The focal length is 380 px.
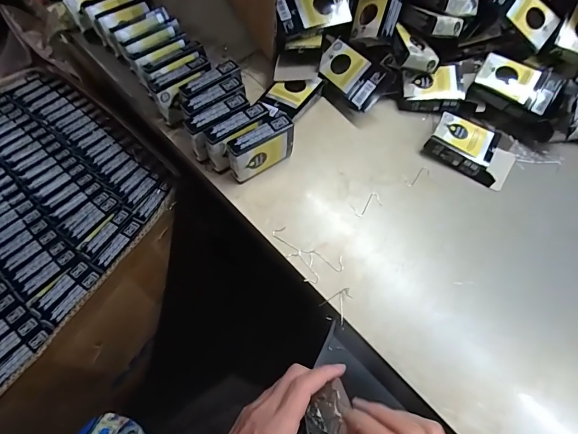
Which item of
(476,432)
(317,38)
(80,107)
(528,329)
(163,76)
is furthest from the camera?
(80,107)

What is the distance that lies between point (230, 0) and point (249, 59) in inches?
4.18

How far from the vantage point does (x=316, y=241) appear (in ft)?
1.30

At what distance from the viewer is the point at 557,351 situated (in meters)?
0.37

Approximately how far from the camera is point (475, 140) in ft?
1.43

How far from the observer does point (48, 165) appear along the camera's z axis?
0.49 m

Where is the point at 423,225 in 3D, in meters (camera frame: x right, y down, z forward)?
(0.146, 0.009, 0.412)

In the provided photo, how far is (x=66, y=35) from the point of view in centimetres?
49.8

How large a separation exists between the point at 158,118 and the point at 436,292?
0.37 m

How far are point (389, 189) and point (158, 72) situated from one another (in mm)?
288

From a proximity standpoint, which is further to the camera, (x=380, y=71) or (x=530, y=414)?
(x=380, y=71)

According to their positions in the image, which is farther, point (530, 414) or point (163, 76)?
point (163, 76)

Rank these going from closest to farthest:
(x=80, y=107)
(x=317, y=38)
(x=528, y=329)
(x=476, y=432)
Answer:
(x=476, y=432)
(x=528, y=329)
(x=317, y=38)
(x=80, y=107)

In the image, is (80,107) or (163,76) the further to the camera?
(80,107)

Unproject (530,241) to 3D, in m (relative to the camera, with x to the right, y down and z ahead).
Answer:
(0.263, 0.026, 0.414)

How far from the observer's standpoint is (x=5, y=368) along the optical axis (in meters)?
0.38

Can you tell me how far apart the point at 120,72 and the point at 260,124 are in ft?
0.74

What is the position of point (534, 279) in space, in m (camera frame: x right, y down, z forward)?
(0.256, 0.065, 0.396)

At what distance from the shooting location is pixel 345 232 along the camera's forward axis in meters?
0.40

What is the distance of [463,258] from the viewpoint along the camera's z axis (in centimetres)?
40.0

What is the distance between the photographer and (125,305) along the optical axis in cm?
48.9

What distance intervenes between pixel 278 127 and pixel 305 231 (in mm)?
112

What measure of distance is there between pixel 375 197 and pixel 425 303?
0.12 m
